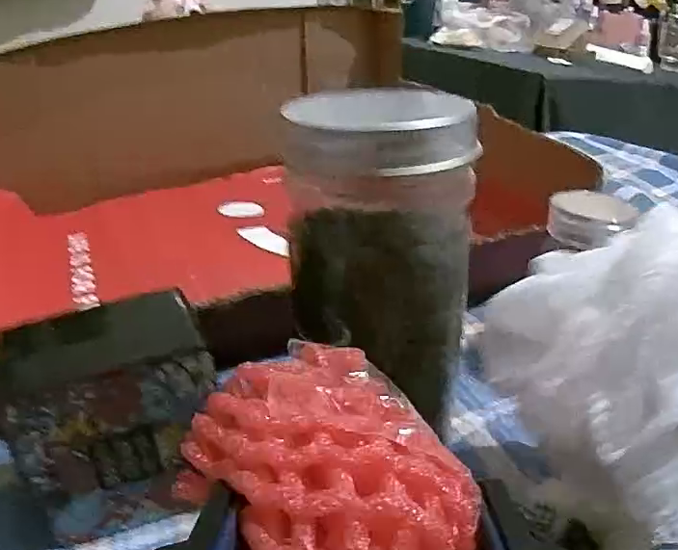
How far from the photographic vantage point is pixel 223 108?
461 mm

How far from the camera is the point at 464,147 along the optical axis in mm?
156

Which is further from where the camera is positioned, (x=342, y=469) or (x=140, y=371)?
(x=140, y=371)

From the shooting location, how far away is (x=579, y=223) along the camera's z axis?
0.225 meters

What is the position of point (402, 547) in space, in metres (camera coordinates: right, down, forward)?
(0.010, 0.045, 0.091)

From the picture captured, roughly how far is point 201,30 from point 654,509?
433mm

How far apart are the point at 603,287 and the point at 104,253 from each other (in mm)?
313

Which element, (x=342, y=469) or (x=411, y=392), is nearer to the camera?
(x=342, y=469)

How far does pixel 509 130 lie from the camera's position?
367 millimetres

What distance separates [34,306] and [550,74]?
33.95 inches

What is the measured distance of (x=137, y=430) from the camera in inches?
6.56

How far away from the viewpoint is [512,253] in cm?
29.3

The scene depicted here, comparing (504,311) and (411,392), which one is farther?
(411,392)

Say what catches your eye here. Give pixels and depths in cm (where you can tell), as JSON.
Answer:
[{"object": "dark patterned pouch", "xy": [111, 405], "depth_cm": 15.9}, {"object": "white foam net", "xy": [649, 346]}, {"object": "red foam net", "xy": [331, 501]}, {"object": "open cardboard box", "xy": [167, 115], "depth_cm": 44.3}]

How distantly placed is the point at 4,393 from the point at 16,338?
0.027 meters

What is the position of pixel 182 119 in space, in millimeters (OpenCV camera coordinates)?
(-123, -125, 451)

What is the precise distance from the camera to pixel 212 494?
4.09 inches

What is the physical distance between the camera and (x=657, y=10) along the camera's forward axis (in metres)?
1.548
